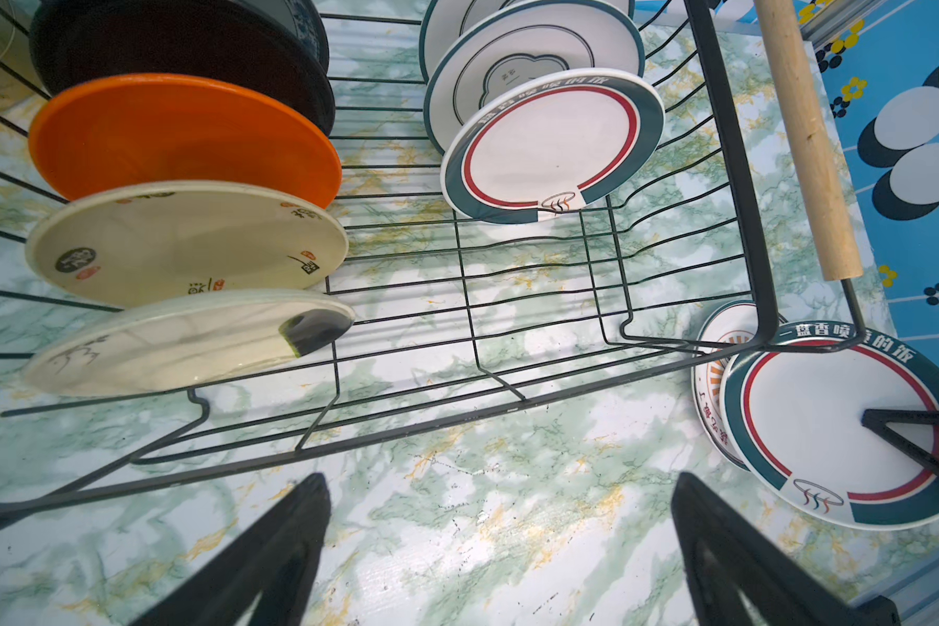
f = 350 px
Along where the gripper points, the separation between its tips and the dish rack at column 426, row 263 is 10.0 inches.
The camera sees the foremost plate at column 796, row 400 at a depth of 14.1 inches.
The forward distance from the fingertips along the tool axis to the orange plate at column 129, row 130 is 5.6 inches.
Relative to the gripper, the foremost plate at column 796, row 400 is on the right.
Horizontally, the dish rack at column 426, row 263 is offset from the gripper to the left.
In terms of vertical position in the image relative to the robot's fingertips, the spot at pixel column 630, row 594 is further down.
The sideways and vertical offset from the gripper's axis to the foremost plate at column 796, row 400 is 12.1 inches right and 6.6 inches down.
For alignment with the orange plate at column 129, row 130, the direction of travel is left.
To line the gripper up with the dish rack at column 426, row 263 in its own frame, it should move 2.6 inches left and 1.7 inches down.
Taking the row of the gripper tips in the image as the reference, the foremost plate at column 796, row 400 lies above it.
